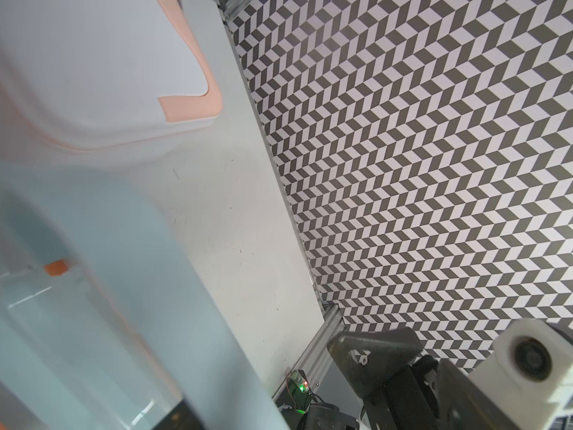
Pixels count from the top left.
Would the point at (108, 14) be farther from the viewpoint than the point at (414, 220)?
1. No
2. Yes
1. No
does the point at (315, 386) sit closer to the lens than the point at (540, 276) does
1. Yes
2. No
2. No
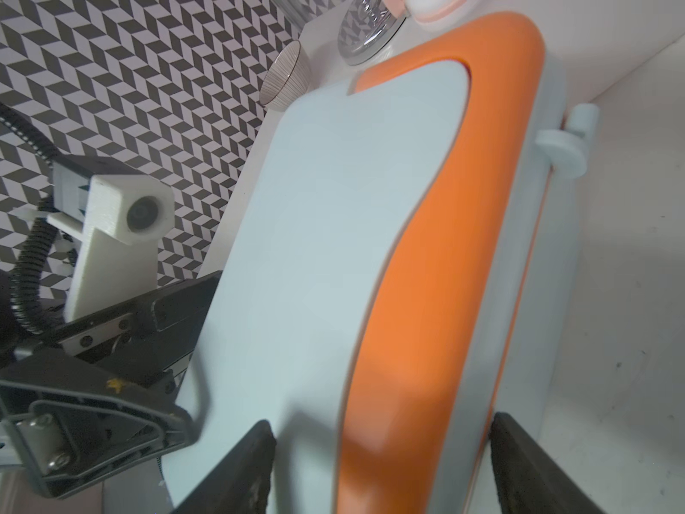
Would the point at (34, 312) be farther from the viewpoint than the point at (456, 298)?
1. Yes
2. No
1. Yes
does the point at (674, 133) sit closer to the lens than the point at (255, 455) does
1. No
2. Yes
1. No
